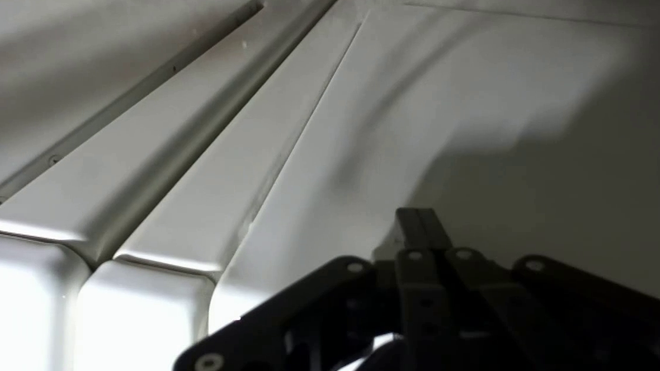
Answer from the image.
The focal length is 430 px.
Prompt: Could you tell me how far apart the surface at (200, 221) and the surface at (49, 24) really are in centimetres? No need to be exact. Write numbers in words.
Response: thirty-three centimetres

Prompt: Please tell me the depth of the surface at (284, 305) as seen from the camera. I need it in centimetres. No need to be exact. Write numbers in words.
Response: ten centimetres

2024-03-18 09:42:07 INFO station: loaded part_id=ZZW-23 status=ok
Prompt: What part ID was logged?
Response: The logged part ID is ZZW-23.

Prompt: depth from camera for the surface at (421, 41)
I need it in centimetres. No need to be exact. Write numbers in words.
Response: forty-three centimetres

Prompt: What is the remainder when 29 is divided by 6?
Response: The remainder is 5, since 6 times 4 is 24.

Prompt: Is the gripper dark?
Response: Yes, it's black.

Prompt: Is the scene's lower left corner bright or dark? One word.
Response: Bright

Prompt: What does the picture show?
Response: A dark gripper is seen close to smooth, pale panels with grooves and rounded edges, with shadows falling across them.

Prompt: How far from the point @ (491, 85) is the surface at (188, 123) in centimetres? No need to be exact. Write numbers in words.
Response: twenty-four centimetres

